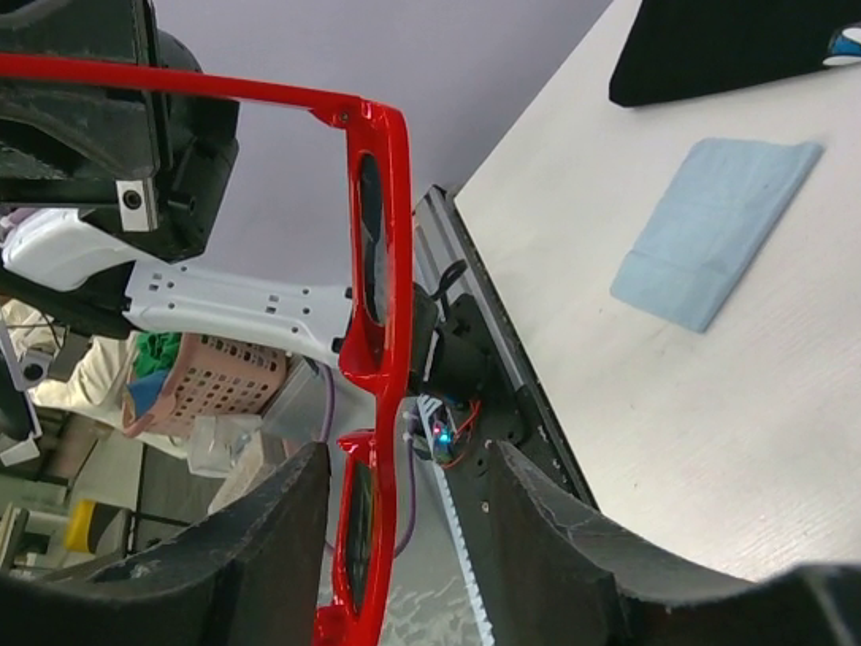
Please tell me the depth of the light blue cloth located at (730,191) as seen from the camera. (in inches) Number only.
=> 17.3
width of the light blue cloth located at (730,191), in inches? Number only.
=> 5.4
